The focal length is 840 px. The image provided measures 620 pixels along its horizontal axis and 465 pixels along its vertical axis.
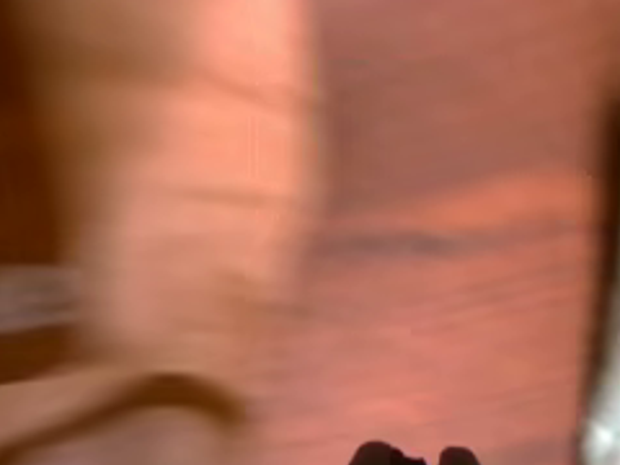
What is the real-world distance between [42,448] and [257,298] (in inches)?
2.31

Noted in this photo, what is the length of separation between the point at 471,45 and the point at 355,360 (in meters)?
0.077

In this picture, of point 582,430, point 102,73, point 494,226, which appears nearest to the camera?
point 102,73

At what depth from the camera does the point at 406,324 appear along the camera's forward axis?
0.194 m

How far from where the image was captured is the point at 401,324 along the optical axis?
194mm

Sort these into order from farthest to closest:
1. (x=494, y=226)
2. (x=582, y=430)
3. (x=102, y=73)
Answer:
(x=582, y=430)
(x=494, y=226)
(x=102, y=73)

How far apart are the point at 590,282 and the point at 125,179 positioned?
0.356 feet

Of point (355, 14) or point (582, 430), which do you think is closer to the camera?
point (355, 14)

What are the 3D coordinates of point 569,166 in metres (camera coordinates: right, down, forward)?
(0.058, -0.015, 0.183)

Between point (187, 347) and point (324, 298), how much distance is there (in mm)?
32

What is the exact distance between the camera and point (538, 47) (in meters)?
0.171

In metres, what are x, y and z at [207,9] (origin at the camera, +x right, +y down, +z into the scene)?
(-0.019, -0.043, 0.162)

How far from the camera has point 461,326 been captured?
0.196 m

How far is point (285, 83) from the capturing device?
16.8cm

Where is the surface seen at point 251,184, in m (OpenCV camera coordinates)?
(-0.011, -0.010, 0.175)

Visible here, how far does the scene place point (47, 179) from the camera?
0.172 m

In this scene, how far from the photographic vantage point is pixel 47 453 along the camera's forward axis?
0.197 metres

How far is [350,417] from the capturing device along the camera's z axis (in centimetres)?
20.3

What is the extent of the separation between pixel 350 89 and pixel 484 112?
3.0cm

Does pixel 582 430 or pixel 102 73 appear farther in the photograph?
pixel 582 430

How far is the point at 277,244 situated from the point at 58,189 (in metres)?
0.045

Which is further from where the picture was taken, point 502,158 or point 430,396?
point 430,396

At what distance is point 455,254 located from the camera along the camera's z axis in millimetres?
189
